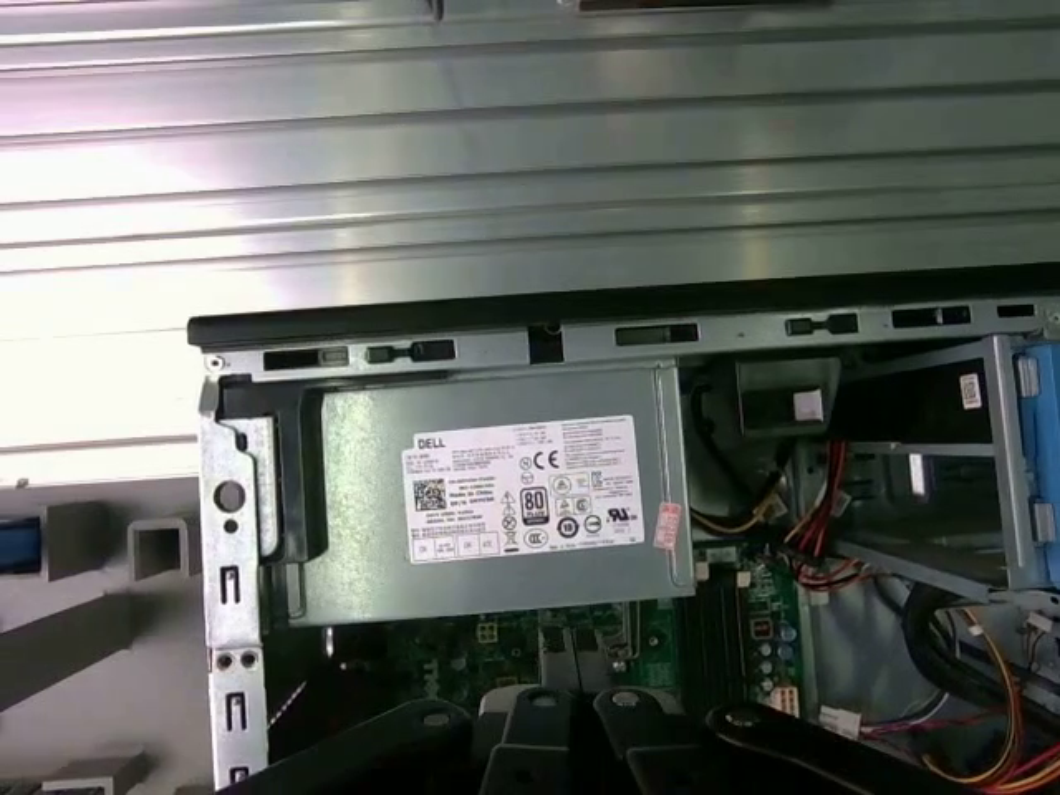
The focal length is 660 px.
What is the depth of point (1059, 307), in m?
0.217
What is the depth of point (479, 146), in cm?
37.8
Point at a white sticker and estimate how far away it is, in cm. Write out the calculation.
Pixel: (542, 487)
Endpoints: (406, 499), (638, 478)
Span in the image = sqrt((638 - 406)**2 + (499 - 478)**2) = 233 px
Actual span ~ 7.7 cm
Distance = focal length * actual span / span in the image = 660 * 7.7 / 233 = 21.8 cm
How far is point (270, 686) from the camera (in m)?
0.203
